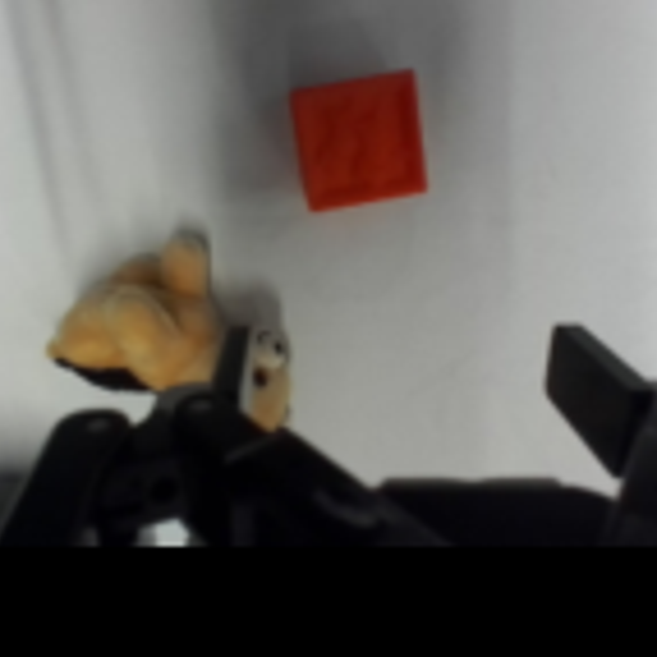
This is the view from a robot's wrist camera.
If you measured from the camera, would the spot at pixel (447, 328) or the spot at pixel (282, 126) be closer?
The spot at pixel (282, 126).
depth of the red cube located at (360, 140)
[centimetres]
Around 24.2 cm.
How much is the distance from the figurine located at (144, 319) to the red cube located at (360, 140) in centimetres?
Around 12.5 cm.
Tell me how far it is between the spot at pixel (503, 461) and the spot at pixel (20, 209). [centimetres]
Around 31.9 cm.
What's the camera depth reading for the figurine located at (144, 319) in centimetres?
Around 24.5 cm.
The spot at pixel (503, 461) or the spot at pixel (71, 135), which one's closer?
The spot at pixel (71, 135).
